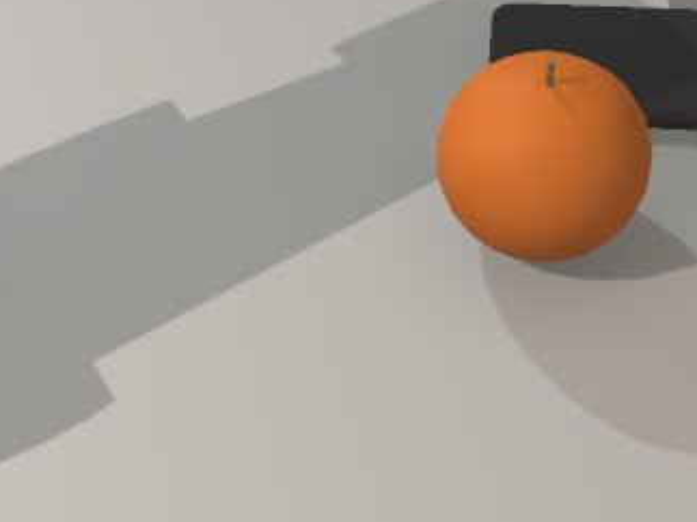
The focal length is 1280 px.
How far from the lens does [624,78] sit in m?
0.52

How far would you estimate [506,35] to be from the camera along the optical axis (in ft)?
1.77

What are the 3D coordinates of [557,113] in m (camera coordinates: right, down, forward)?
(0.070, -0.050, 0.426)

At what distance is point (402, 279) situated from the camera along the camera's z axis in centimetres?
47.3

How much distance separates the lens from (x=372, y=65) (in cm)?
54.6

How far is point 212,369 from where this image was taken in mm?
453

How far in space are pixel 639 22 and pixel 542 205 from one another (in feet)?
0.51

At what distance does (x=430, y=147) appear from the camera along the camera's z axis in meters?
0.51

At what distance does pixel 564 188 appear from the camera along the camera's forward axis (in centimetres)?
42.4

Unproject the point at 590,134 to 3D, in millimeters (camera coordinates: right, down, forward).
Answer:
(81, -42, 424)

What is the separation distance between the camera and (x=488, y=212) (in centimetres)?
43.7
